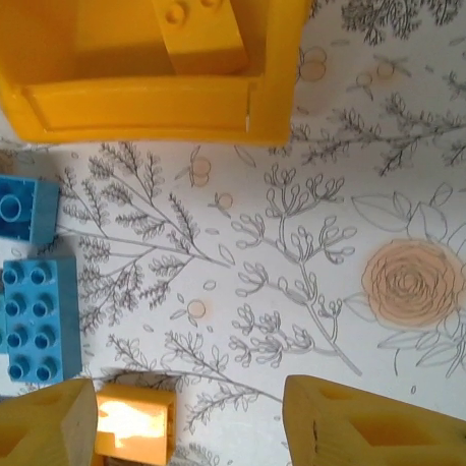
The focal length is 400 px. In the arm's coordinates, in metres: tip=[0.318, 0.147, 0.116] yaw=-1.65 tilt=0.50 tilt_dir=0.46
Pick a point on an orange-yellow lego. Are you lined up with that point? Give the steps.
Orange-yellow lego: pixel (135, 431)
Spot straight below the gripper: (245, 314)
Error right in the picture ≈ -0.052 m
Error up in the picture ≈ -0.056 m
Picture right, in the arm's axes = (cos(yaw), sin(yaw)) = (cos(-1.65), sin(-1.65)) = (-0.079, -0.997)
Picture up, in the arm's axes = (-sin(yaw), cos(yaw)) = (0.997, -0.079)
Move = error right × picture right + error up × picture up = -0.052 × (-0.079, -0.997) + (-0.056) × (0.997, -0.079) = (-0.052, 0.056) m
New position = tip + move = (0.318, 0.147) + (-0.052, 0.056) = (0.266, 0.203) m
Length of the move = √((-0.052)² + 0.056²) = 0.076 m
Lined up (within 0.02 m)? 0.076 ≥ 0.02, so no
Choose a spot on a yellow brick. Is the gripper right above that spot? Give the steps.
Yellow brick: pixel (200, 33)
Spot straight below the gripper: (245, 314)
Error right in the picture ≈ -0.014 m
Error up in the picture ≈ 0.126 m
Picture right, in the arm's axes = (cos(yaw), sin(yaw)) = (cos(-1.65), sin(-1.65)) = (-0.079, -0.997)
Picture up, in the arm's axes = (-sin(yaw), cos(yaw)) = (0.997, -0.079)
Move = error right × picture right + error up × picture up = -0.014 × (-0.079, -0.997) + 0.126 × (0.997, -0.079) = (0.127, 0.004) m
New position = tip + move = (0.318, 0.147) + (0.127, 0.004) = (0.445, 0.151) m
Length of the move = √(0.127² + 0.004²) = 0.127 m
Lined up (within 0.02 m)? 0.127 ≥ 0.02, so no
